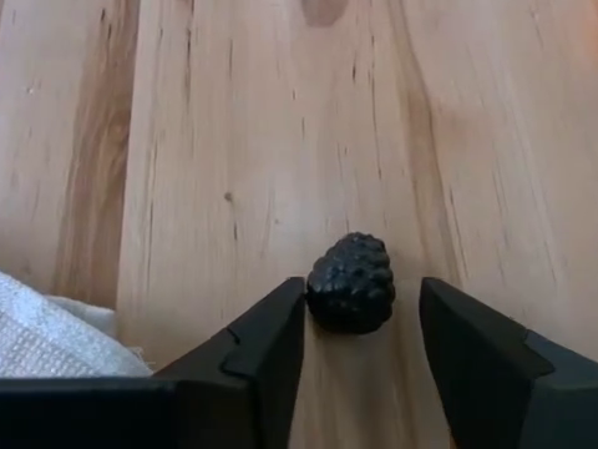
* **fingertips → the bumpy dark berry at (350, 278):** 1.0 cm
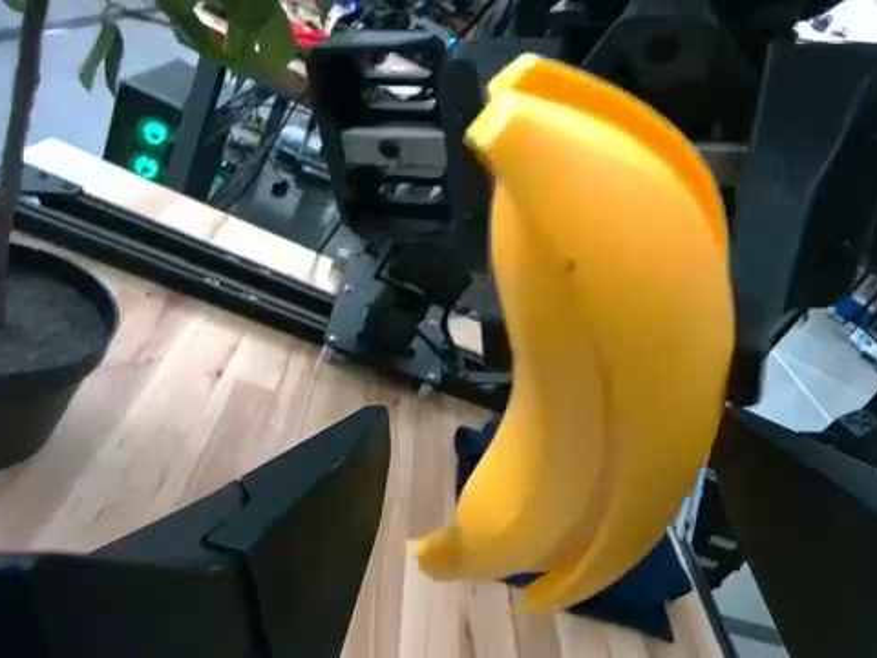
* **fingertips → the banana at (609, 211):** 5.6 cm
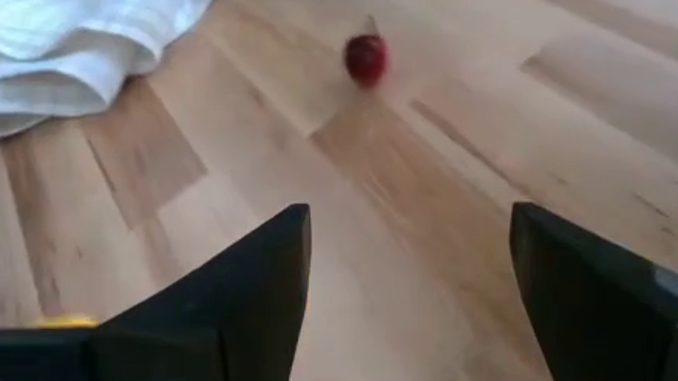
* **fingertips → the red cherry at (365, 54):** 13.4 cm
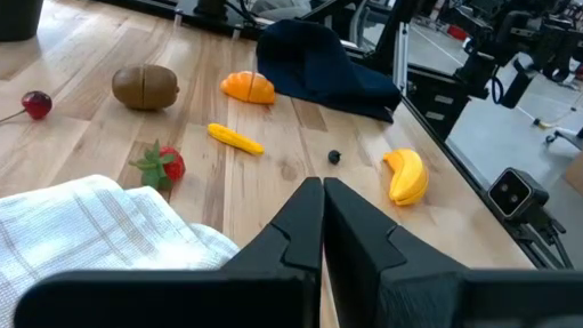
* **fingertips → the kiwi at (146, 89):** 31.6 cm
